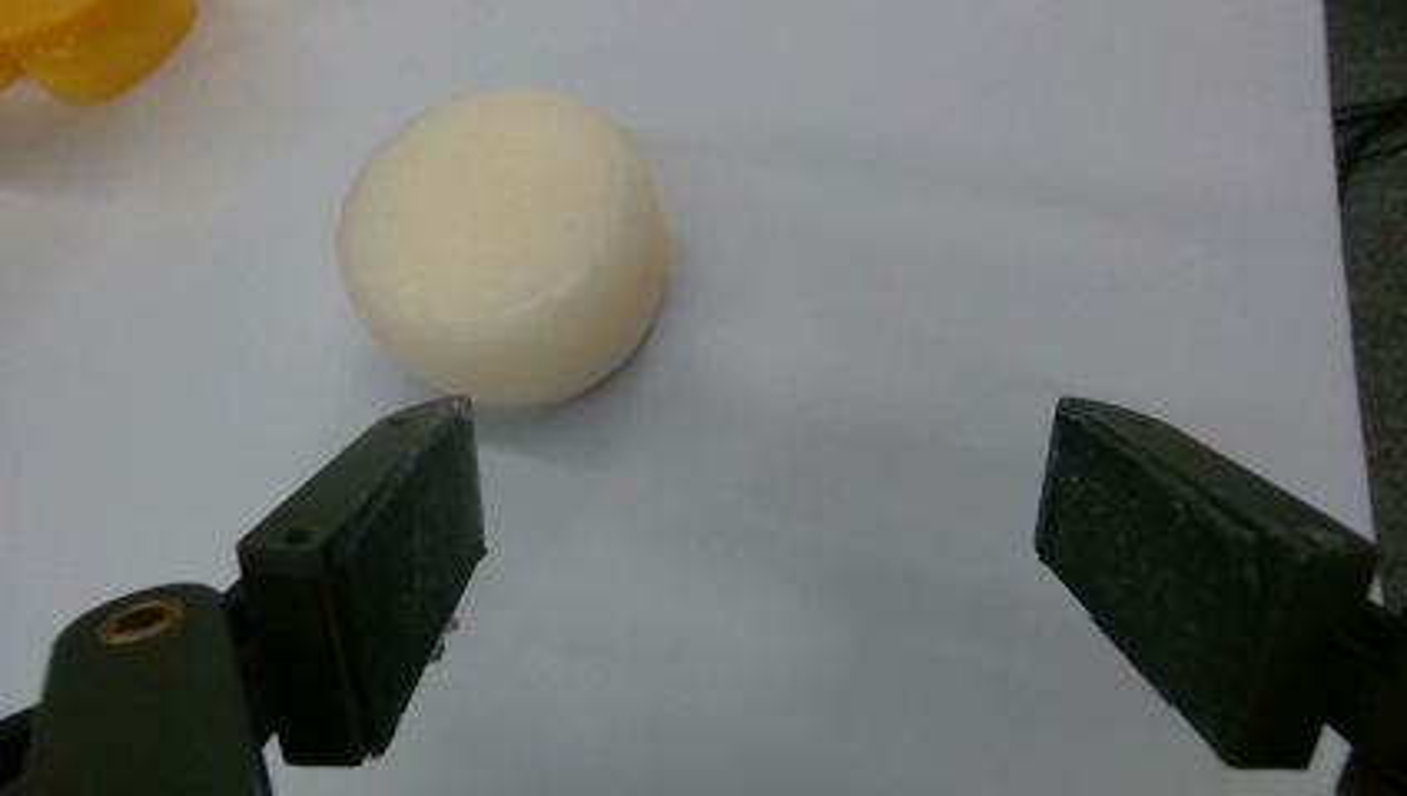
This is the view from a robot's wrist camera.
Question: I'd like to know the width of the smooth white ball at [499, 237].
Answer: Approximately 2.6 inches.

